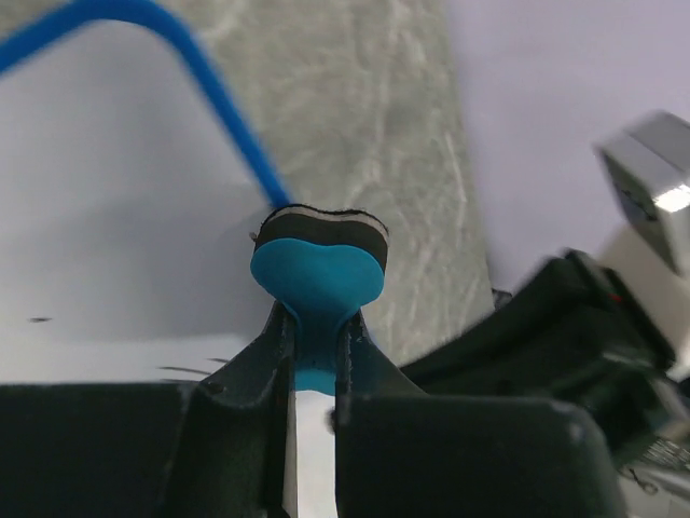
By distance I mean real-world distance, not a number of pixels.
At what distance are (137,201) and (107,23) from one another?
0.10m

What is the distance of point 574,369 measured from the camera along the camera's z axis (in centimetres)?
14.5

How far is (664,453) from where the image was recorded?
0.482 feet

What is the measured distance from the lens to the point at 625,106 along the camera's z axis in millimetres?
452

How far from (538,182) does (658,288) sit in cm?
44.3

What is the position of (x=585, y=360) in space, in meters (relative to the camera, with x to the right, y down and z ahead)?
(0.083, 0.034, 0.143)

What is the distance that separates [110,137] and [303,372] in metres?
0.20

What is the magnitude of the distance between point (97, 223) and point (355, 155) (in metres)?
0.23

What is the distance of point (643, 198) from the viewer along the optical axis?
5.61 inches

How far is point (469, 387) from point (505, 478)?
5.86 inches

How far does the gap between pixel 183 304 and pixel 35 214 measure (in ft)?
0.34

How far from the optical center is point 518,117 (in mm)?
530

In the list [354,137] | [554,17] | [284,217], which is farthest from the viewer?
[554,17]

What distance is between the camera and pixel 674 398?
13.6 centimetres

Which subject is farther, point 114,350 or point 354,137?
point 354,137

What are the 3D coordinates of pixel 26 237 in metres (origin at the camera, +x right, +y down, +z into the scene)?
(-0.167, -0.013, 0.220)

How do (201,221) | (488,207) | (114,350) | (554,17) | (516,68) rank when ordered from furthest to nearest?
(488,207), (516,68), (554,17), (201,221), (114,350)

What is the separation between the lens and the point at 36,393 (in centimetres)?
3.4

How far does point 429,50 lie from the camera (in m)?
0.45

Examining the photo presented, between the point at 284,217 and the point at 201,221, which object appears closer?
the point at 284,217

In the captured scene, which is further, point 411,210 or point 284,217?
point 411,210

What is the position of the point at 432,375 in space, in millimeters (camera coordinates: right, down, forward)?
(39, 49, 184)

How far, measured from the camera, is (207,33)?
0.28 meters
